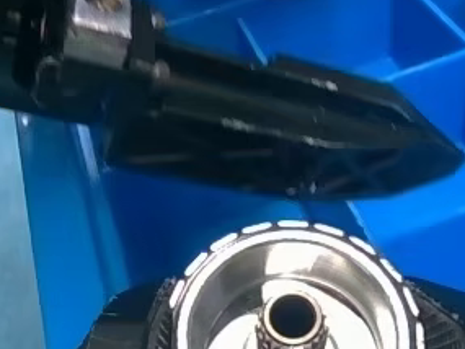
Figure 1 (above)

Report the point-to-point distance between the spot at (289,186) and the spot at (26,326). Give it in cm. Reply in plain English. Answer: About 11.3cm, straight-line.
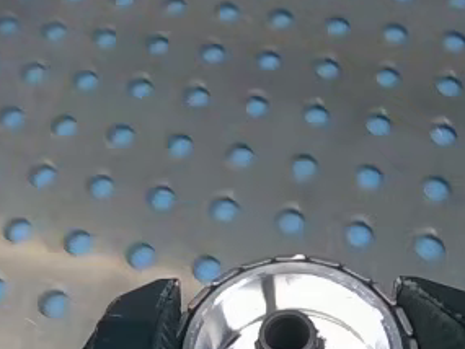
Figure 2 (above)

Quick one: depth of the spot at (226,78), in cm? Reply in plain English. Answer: The depth is 17.8cm.
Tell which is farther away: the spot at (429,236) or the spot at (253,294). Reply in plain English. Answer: The spot at (429,236).
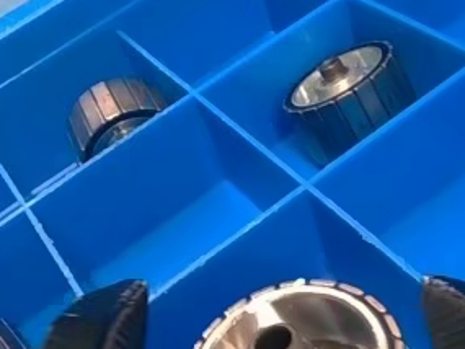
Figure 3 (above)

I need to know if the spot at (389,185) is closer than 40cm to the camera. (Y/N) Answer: Y
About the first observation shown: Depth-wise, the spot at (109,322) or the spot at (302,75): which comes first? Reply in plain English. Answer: The spot at (109,322), it seems.
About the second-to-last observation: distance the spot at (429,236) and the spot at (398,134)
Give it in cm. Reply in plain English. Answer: Straight line: 2.9cm.
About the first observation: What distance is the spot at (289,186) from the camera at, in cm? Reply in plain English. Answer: Roughly 12.9cm.
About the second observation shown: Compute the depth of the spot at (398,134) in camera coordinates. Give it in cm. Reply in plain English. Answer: Maybe 16.6cm.
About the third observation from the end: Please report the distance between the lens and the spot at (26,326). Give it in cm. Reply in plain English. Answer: 19.9cm or so.
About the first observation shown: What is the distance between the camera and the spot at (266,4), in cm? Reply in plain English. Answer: Approximately 19.5cm.
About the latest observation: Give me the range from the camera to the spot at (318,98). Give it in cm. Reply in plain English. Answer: Roughly 18.2cm.
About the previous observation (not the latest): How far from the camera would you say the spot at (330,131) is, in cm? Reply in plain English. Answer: It's 16.7cm away.
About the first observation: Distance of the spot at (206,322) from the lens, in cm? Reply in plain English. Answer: Estimated at 9.1cm.
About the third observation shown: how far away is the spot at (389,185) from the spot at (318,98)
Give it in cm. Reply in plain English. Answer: Roughly 3.4cm in a straight line.
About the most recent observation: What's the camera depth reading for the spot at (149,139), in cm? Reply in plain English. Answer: The camera is 17.5cm from the spot at (149,139).
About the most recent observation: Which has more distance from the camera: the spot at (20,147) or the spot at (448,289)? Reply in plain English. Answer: The spot at (20,147) is more distant.
